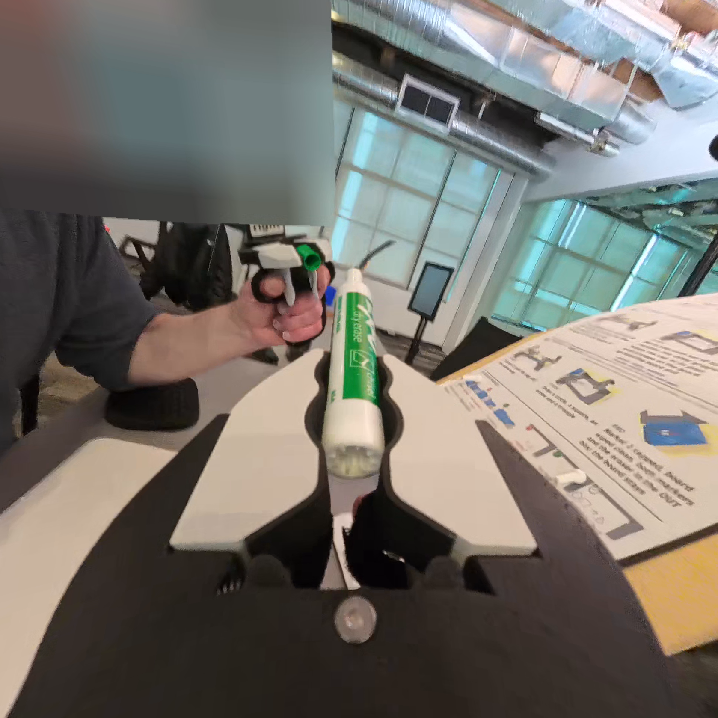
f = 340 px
Of pixel (555, 452) and pixel (642, 21), which has the smaller depth?
A) pixel (642, 21)
B) pixel (555, 452)

B

Of pixel (495, 78) and pixel (550, 339), which has the smaller depth?
A) pixel (550, 339)
B) pixel (495, 78)

A

Of pixel (389, 7) and pixel (58, 494), which has the smaller depth?
A) pixel (389, 7)
B) pixel (58, 494)

B

Need depth of pixel (74, 445) from the camera.
A) 42 cm
B) 26 cm

A

In the actual world, pixel (555, 452) is how far from pixel (74, 445)?
A) 53 cm
B) 84 cm

A

How far from pixel (642, 21) is pixel (550, 339)?
A) 3083 cm
B) 1435 cm
C) 668 cm
D) 311 cm

D

how far between pixel (495, 78) and pixel (389, 7)
A) 102 cm
B) 364 cm
C) 689 cm
D) 193 cm

A

